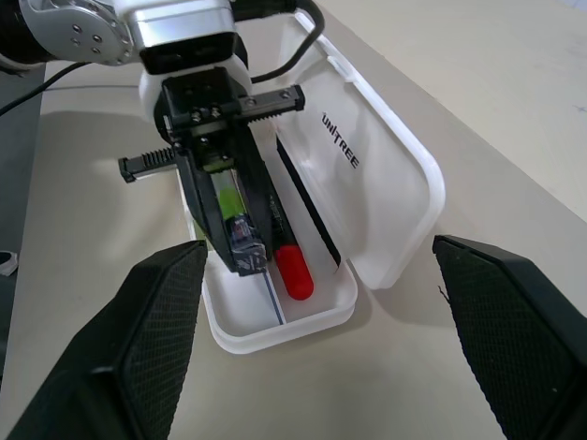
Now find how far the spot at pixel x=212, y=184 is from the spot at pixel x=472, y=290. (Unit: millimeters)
About 131 millimeters.
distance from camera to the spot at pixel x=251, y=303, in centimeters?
Maybe 21.0 centimeters.
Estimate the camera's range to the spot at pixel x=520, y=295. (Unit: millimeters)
Close to 68 millimeters.
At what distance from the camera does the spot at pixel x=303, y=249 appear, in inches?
That's 9.2 inches.
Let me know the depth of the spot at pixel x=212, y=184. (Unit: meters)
Roughly 0.181 meters.
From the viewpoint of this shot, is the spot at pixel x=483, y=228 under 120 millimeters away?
No
